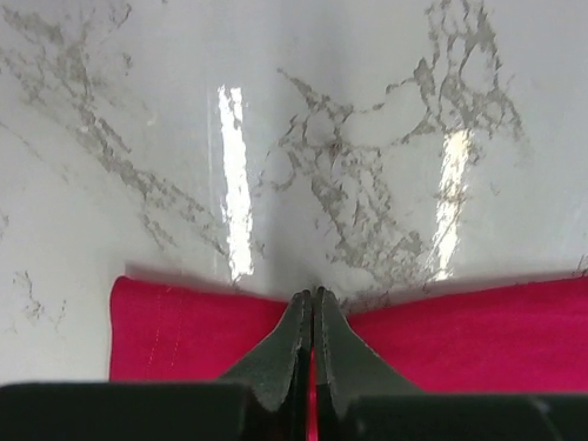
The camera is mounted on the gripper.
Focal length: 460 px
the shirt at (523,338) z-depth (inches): 6
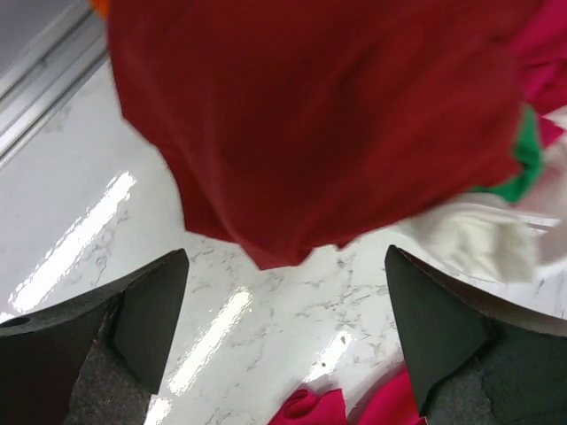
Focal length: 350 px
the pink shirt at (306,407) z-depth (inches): 14
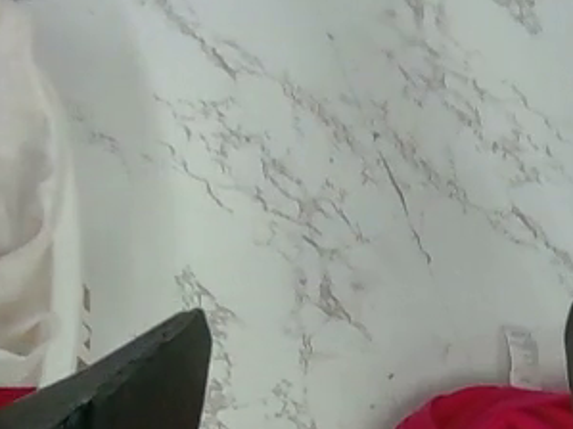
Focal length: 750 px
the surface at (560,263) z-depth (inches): 20
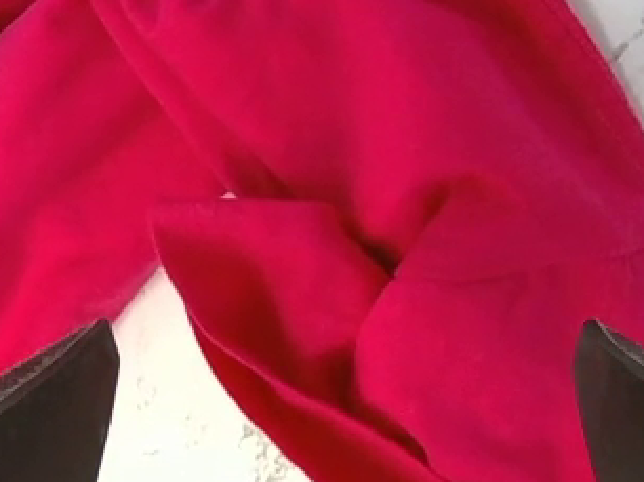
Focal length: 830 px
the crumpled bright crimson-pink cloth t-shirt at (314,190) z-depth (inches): 9
